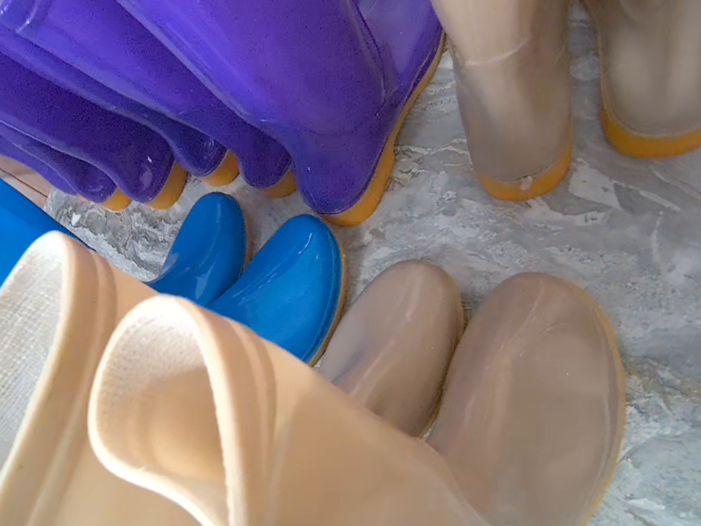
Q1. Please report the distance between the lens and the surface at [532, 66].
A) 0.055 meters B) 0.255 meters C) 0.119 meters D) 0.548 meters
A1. B

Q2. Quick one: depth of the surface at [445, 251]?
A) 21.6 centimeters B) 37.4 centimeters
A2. B

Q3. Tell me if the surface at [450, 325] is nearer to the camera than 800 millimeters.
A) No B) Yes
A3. B

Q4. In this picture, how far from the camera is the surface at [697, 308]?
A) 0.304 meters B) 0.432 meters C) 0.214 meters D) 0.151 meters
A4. A

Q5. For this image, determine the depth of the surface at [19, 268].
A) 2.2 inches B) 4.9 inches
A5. B

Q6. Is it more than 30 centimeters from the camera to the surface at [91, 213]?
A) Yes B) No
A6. A

